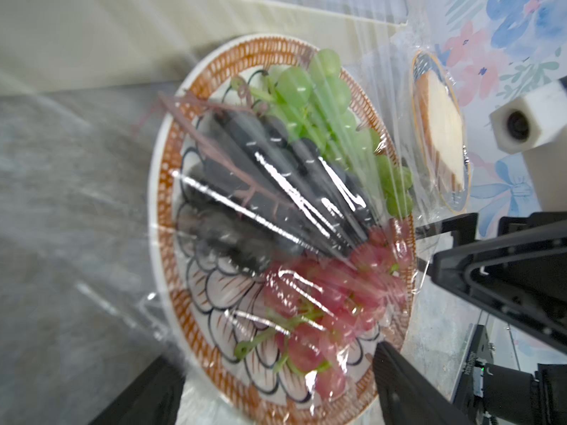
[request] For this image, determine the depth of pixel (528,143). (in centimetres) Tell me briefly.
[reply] Looking through the camera, pixel (528,143) is about 15.5 cm away.
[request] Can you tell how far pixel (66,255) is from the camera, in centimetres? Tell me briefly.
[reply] The distance between the lens and pixel (66,255) is 9.0 cm.
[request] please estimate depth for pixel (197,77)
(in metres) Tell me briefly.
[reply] The estimated depth of pixel (197,77) from the camera is 0.093 m.
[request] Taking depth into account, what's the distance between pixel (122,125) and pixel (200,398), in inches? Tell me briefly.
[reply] A string stretched from pixel (122,125) to pixel (200,398) would measure 5.0 in.
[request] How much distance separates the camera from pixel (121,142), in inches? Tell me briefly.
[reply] Pixel (121,142) has a depth from the camera of 4.2 in.
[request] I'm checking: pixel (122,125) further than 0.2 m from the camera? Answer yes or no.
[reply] no
